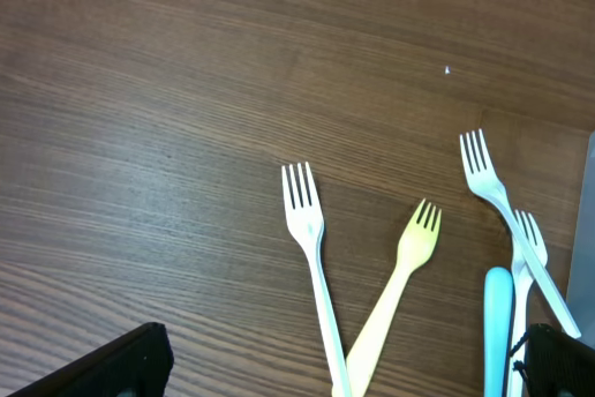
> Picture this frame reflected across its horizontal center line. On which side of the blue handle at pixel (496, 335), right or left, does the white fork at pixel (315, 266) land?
Left.
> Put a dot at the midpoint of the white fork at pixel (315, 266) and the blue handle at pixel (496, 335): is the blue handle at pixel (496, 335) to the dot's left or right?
Right.
